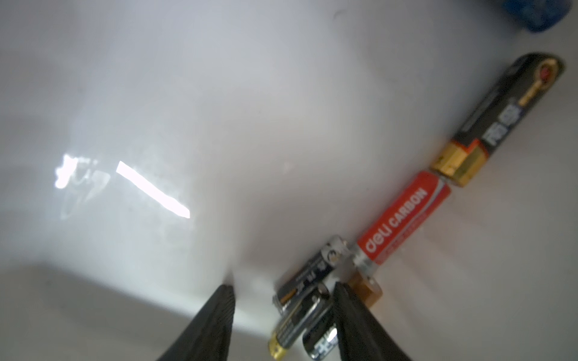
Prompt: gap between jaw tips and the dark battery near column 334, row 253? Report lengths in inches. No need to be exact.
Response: It measures 1 inch.

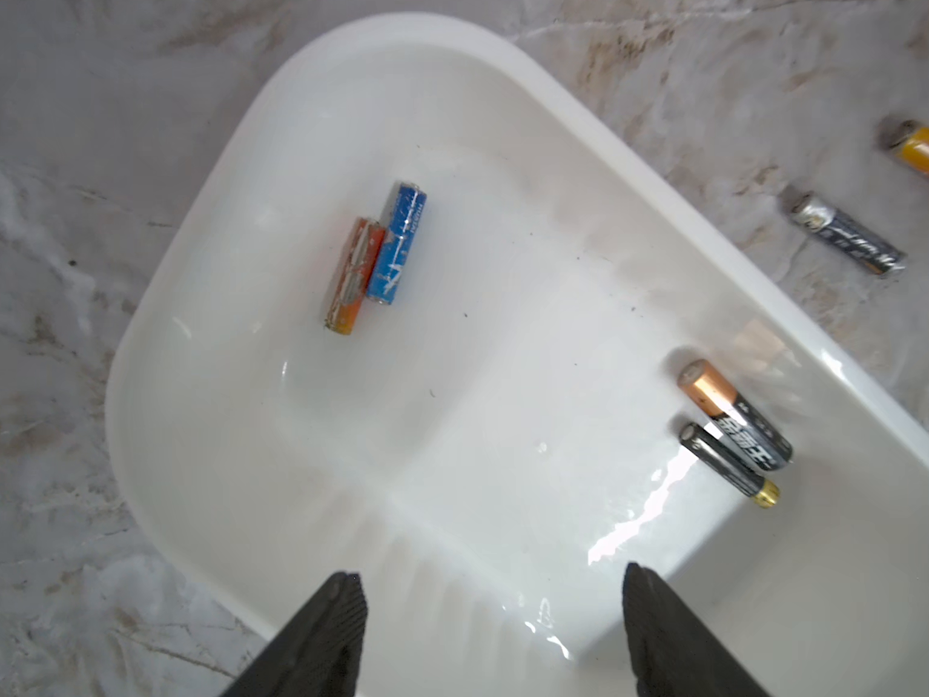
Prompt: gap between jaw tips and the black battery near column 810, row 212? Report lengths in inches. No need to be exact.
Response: It measures 6 inches.

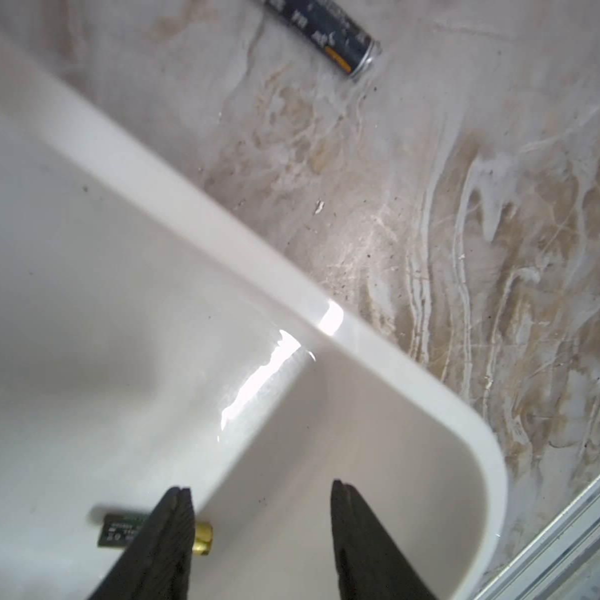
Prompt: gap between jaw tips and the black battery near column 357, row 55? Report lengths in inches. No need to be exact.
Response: It measures 5 inches.

